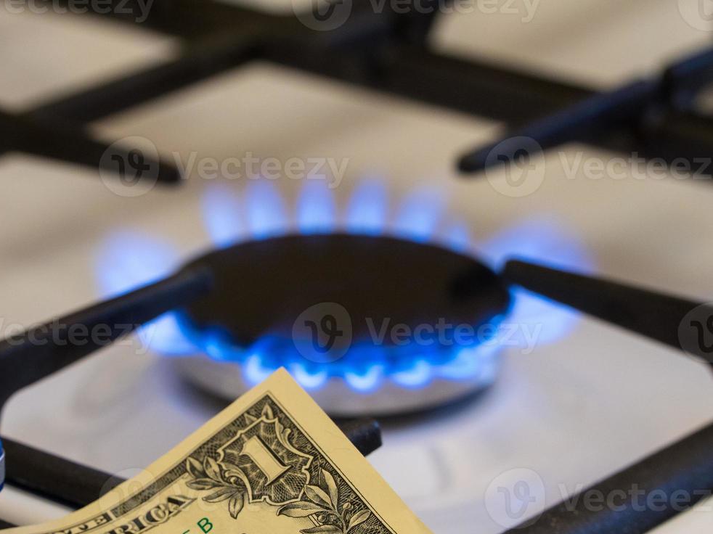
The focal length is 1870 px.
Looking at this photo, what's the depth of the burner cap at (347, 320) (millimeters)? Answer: 404
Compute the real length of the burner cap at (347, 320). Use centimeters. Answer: 7.0
